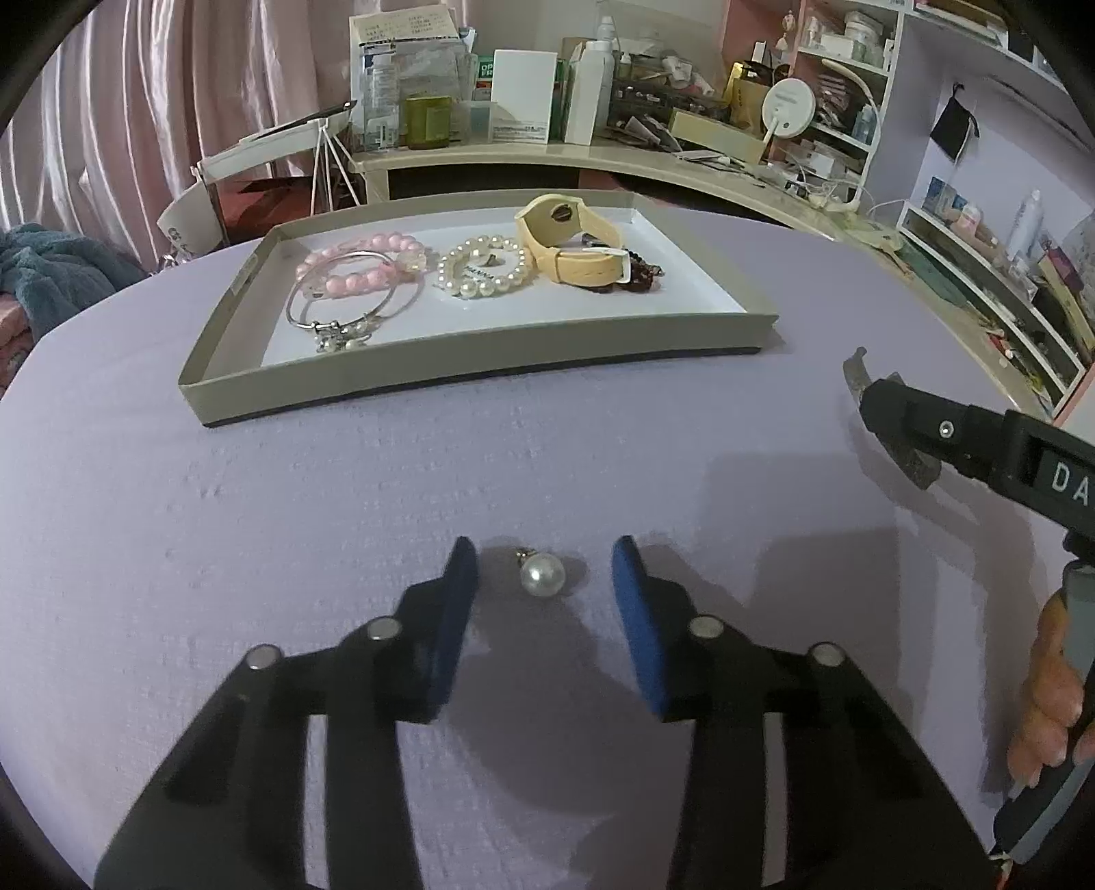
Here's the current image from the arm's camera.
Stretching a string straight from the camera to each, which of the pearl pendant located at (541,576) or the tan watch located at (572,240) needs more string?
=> The tan watch
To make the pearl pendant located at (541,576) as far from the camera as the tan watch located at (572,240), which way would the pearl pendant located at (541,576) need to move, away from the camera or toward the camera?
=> Away from the camera
